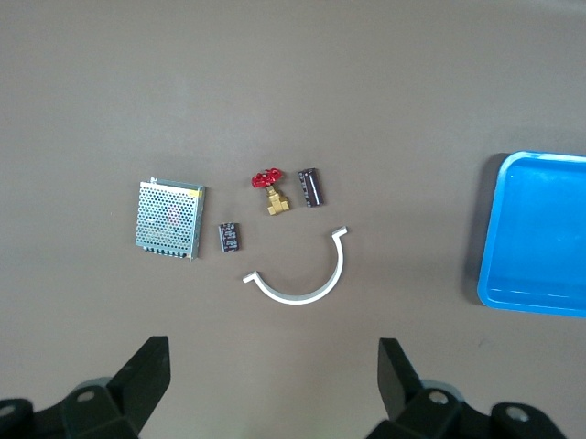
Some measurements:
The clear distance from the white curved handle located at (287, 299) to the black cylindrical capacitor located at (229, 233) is 5 centimeters.
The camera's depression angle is 81°.
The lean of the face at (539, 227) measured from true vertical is 90°.
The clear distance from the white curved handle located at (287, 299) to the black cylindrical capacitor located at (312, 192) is 6 centimeters.
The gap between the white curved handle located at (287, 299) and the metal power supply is 9 centimeters.
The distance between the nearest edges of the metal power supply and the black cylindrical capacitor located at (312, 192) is 16 centimeters.
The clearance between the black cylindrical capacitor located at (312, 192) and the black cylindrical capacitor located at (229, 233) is 13 centimeters.
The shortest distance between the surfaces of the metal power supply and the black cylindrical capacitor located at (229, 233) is 3 centimeters.
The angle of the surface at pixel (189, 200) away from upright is 86°.
